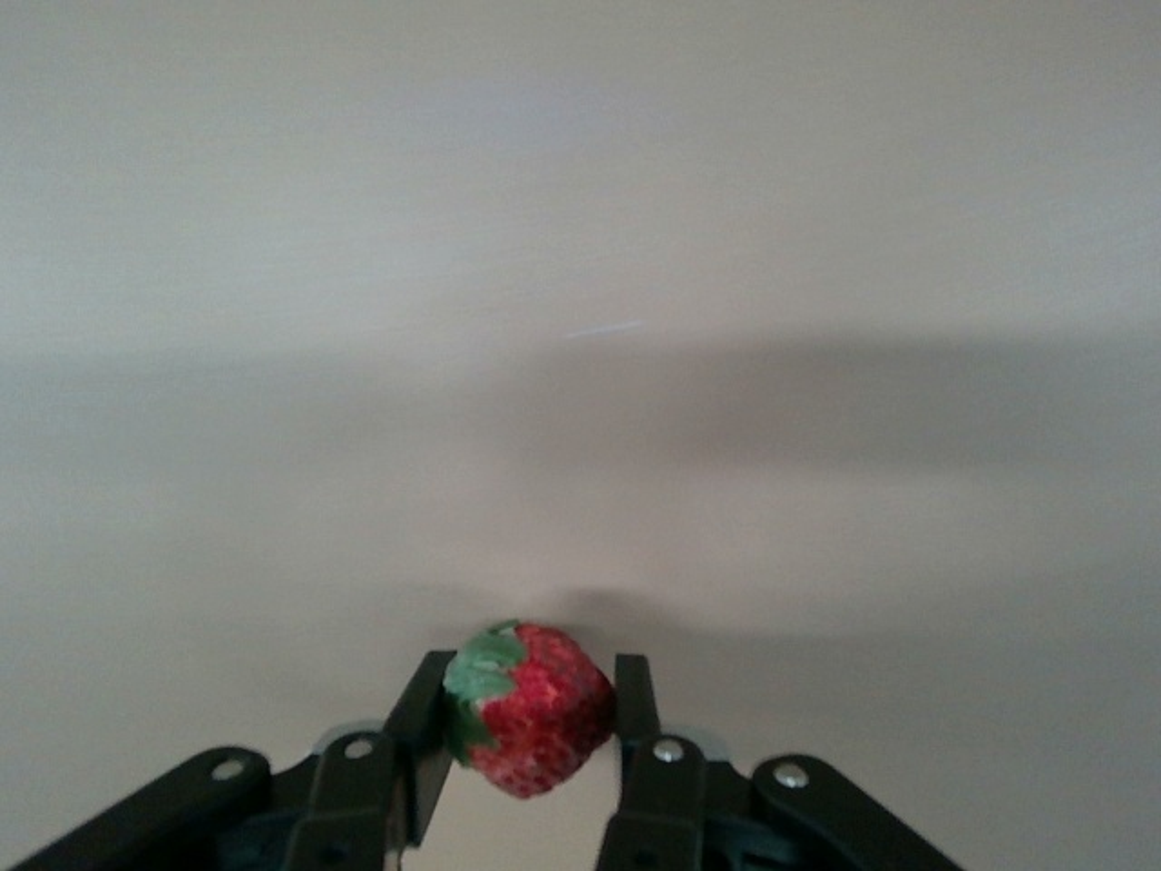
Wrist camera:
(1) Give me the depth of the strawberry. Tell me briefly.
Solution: That's 13.6 cm.
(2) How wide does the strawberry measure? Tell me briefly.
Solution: That'd be about 3.2 cm.
